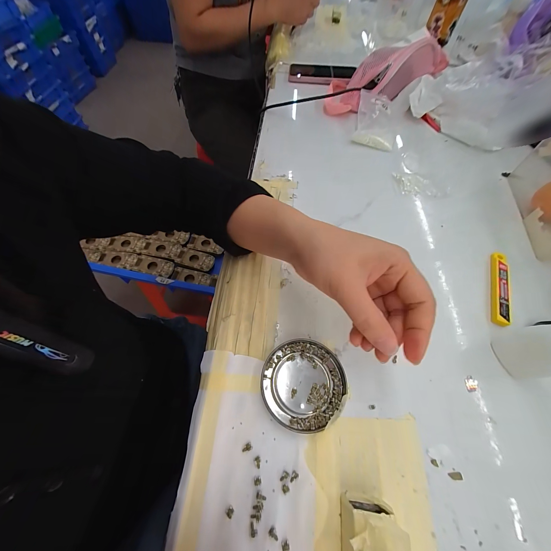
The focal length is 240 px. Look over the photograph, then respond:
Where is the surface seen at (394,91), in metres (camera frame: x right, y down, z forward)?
(0.238, -0.369, 0.474)

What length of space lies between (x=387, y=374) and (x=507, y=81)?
0.47m

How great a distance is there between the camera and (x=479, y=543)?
179mm

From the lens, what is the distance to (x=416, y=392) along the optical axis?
231 millimetres

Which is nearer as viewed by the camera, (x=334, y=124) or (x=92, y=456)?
(x=92, y=456)

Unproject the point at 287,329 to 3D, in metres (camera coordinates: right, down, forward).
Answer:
(0.014, 0.059, 0.259)

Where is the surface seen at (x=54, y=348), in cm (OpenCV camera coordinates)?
(-13.4, 4.4, 14.4)

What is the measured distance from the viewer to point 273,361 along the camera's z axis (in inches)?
9.37

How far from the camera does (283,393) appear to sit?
0.23 meters

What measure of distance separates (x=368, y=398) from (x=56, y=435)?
0.24m

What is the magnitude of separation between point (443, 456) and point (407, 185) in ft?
1.12

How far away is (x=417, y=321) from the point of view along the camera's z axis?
170 mm

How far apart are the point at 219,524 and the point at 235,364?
0.379 feet

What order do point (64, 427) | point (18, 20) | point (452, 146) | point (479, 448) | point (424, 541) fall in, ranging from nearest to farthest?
point (64, 427) → point (424, 541) → point (479, 448) → point (452, 146) → point (18, 20)

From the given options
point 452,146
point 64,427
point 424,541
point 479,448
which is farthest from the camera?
point 452,146

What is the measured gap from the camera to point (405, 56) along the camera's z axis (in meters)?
0.44

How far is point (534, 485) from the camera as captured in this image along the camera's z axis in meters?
0.20

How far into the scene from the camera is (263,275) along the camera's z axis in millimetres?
289

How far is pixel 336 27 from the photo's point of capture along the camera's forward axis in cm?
75.5

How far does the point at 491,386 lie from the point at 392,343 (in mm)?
162

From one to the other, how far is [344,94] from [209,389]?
1.775ft

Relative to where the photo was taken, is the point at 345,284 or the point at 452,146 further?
the point at 452,146

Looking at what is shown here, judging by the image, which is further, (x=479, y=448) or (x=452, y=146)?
(x=452, y=146)
